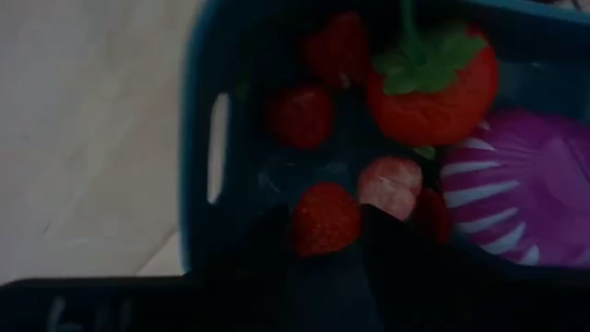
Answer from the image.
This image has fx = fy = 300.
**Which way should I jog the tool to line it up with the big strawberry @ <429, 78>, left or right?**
Right.

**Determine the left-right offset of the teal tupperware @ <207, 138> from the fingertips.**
Left by 0.033 m.

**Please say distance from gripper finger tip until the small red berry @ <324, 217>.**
Around 0.012 m.

